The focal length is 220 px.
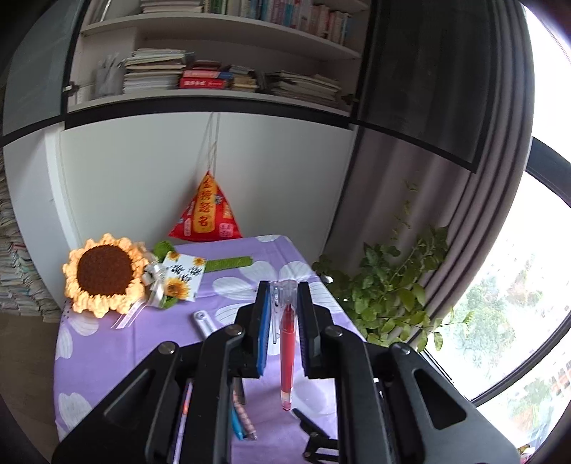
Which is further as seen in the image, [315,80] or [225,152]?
[315,80]

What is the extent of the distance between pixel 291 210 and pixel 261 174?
0.672ft

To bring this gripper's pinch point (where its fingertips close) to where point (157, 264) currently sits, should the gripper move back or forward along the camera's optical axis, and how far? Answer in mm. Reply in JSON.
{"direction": "forward", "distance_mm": 206}

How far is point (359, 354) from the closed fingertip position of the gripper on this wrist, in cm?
7.3

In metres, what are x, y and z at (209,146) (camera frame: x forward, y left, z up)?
(0.578, 0.226, 0.254)

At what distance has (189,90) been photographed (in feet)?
1.539

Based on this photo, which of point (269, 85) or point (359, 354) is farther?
point (269, 85)

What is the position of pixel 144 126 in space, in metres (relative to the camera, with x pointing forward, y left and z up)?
(0.452, 0.386, 0.290)

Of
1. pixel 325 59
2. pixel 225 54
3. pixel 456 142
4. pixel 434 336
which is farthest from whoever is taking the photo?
pixel 325 59

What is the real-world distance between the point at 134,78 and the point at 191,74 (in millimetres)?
180

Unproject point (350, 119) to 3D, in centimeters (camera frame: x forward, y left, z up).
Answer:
(74.2, -24.8, 44.0)

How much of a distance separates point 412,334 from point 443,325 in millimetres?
157

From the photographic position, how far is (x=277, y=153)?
691mm

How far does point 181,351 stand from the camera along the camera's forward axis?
0.068 m

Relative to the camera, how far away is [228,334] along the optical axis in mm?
75

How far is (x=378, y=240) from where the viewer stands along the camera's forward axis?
2.735ft

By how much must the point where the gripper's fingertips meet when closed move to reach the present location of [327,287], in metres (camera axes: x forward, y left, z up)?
(0.605, -0.142, -0.152)

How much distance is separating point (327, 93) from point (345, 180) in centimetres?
38.6

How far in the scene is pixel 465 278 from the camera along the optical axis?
0.516 m

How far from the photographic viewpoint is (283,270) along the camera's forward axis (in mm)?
493

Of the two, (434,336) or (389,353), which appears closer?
(389,353)

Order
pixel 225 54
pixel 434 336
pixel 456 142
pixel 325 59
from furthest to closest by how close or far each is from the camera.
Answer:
pixel 325 59 → pixel 225 54 → pixel 434 336 → pixel 456 142

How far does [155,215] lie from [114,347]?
0.461 metres

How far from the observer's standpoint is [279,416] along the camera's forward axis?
226 millimetres

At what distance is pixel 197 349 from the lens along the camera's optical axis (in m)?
0.072

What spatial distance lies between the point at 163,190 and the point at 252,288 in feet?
1.369

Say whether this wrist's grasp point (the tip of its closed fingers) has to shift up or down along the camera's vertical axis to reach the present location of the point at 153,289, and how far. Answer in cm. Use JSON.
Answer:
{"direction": "down", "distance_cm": 6.0}
